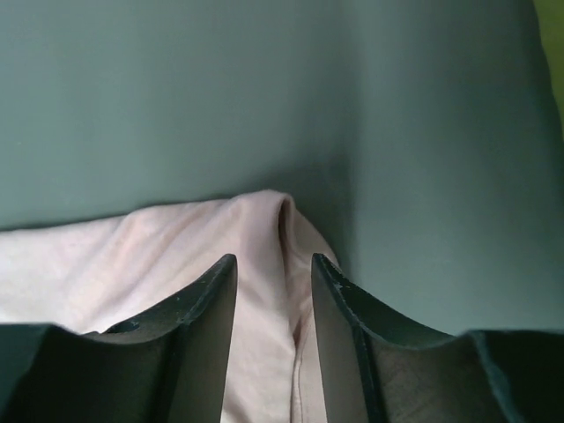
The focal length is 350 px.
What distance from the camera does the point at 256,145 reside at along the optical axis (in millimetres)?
171

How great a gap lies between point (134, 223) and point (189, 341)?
143mm

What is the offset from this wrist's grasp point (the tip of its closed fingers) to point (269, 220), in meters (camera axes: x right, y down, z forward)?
(-0.003, -0.017, 0.023)

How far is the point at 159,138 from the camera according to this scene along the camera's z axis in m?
0.182

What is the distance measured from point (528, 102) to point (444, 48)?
0.040m

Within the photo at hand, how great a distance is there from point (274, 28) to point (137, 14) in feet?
0.227

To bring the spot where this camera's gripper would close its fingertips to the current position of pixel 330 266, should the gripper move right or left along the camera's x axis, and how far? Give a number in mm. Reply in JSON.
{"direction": "right", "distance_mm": 22}

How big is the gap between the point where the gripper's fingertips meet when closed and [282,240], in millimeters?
27

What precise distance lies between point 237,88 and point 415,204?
3.97 inches

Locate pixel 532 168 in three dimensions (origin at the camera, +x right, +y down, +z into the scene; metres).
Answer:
(0.108, -0.020, 0.146)

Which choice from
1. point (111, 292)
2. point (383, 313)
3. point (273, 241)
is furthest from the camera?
point (111, 292)

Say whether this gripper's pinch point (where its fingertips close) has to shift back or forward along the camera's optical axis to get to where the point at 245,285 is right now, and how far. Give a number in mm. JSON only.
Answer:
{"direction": "forward", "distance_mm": 37}

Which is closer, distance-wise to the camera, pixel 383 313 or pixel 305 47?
pixel 383 313

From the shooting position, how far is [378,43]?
0.481 ft

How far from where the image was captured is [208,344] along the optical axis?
8.8 cm

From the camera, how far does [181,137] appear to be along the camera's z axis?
178 millimetres

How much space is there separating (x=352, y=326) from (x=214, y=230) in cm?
11.9

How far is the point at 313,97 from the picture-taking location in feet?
0.521

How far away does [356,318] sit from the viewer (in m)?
0.082

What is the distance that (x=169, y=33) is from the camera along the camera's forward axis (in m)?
0.165

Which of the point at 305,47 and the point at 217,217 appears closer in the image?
the point at 305,47

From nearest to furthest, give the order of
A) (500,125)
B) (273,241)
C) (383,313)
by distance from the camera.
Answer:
(383,313) → (500,125) → (273,241)

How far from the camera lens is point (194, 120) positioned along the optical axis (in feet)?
0.572

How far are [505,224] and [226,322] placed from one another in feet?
0.429

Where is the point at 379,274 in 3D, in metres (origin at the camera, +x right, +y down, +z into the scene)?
(0.050, 0.031, 0.177)

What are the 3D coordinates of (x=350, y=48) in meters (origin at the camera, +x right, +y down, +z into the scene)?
(0.030, -0.072, 0.150)
